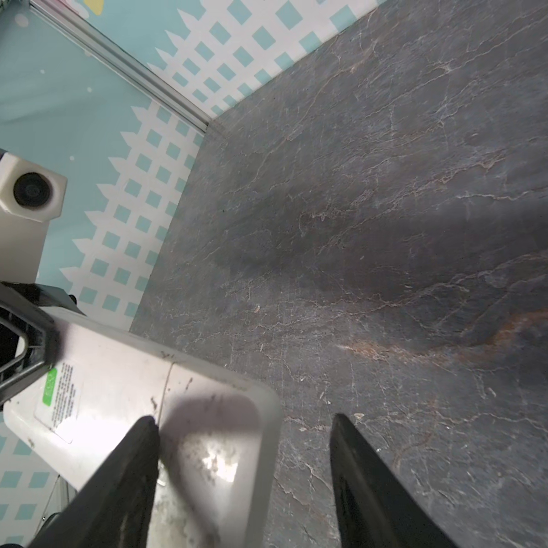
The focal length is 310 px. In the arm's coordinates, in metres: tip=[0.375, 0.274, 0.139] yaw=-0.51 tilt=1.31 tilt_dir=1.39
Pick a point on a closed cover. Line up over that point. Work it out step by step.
Closed cover: at (218, 427)
Spot straight below the gripper: (241, 437)
Error right in the image ≈ 0.002 m
Error up in the image ≈ 0.001 m
Image right, in the arm's axes = (cos(yaw), sin(yaw)) = (cos(-0.51), sin(-0.51)) = (0.873, -0.488)
Image up, in the arm's axes = (-sin(yaw), cos(yaw)) = (0.488, 0.873)
Move = error right × image right + error up × image up = 0.002 × (0.873, -0.488) + 0.001 × (0.488, 0.873) = (0.002, 0.000) m
Goal = tip + move = (0.375, 0.274) + (0.002, 0.000) = (0.377, 0.274) m
Length of the move = √(0.002² + 0.000²) = 0.002 m
Lined up already (within 0.02 m)? 0.002 < 0.02, so yes
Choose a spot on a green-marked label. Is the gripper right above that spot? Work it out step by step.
Green-marked label: at (58, 398)
Spot straight below the gripper: (241, 437)
Error right in the image ≈ -0.071 m
Error up in the image ≈ 0.020 m
Image right, in the arm's axes = (cos(yaw), sin(yaw)) = (cos(-0.51), sin(-0.51)) = (0.873, -0.488)
Image up, in the arm's axes = (-sin(yaw), cos(yaw)) = (0.488, 0.873)
Move = error right × image right + error up × image up = -0.071 × (0.873, -0.488) + 0.020 × (0.488, 0.873) = (-0.052, 0.052) m
Goal = tip + move = (0.375, 0.274) + (-0.052, 0.052) = (0.323, 0.326) m
Length of the move = √((-0.052)² + 0.052²) = 0.074 m
Lined up (within 0.02 m)? 0.074 ≥ 0.02, so no
